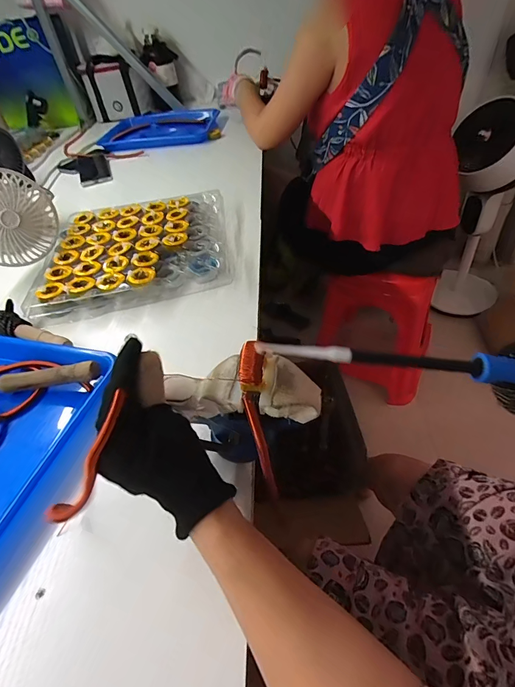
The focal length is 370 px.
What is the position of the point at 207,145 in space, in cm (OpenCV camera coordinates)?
(-13.8, -54.1, 101.7)

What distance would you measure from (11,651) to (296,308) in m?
1.418

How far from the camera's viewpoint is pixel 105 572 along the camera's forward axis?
34.6cm

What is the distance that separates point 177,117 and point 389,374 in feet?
3.497

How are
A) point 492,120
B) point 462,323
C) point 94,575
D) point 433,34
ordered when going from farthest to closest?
point 462,323, point 492,120, point 433,34, point 94,575

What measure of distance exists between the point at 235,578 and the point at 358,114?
876 millimetres

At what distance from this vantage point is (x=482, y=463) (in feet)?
3.817

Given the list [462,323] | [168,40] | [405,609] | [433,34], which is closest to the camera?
[405,609]

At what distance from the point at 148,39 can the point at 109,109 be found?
0.253m

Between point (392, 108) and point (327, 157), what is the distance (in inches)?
6.81

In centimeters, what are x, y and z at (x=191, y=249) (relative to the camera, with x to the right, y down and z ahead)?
(-10.6, -15.1, 59.6)

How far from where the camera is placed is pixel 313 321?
1.592m

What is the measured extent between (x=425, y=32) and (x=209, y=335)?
0.758 metres

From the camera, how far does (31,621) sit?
28.7cm

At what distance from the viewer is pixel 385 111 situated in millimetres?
774

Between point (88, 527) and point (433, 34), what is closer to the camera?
point (88, 527)

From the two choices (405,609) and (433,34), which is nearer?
(405,609)

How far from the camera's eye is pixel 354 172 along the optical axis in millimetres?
862

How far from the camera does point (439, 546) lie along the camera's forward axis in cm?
55.0

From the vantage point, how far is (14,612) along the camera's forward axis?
0.291m

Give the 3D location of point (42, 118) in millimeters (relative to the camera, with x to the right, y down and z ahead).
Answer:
(-706, -740, 1221)

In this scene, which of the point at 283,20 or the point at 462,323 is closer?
the point at 283,20

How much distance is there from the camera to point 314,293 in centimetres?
162.3
